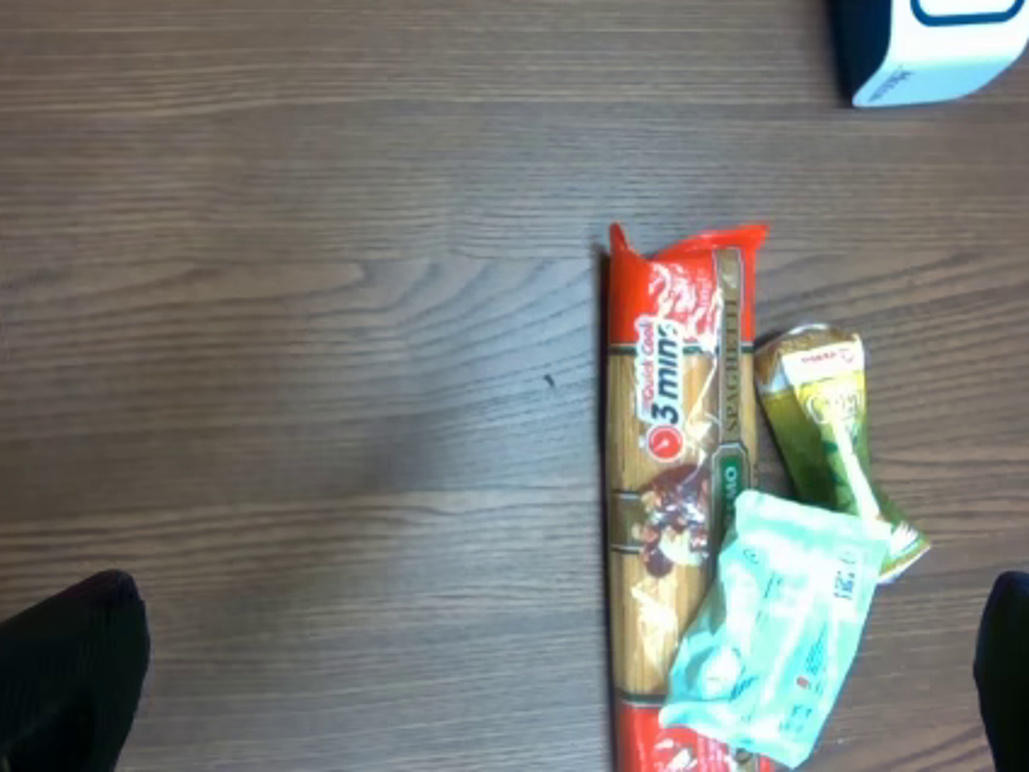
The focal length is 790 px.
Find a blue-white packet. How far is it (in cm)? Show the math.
Pixel: (771, 640)
Endpoints: (704, 603), (853, 652)
Apparent size = √((853 − 704)² + (652 − 603)²) = 157 px
Actual size ≈ 7.5 cm
Distance from the camera = focal length × actual size ÷ apparent size = 790 × 7.5 ÷ 157 = 37.7 cm
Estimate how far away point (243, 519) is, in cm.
40.3
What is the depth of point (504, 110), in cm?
44.3
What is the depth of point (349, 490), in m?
0.413
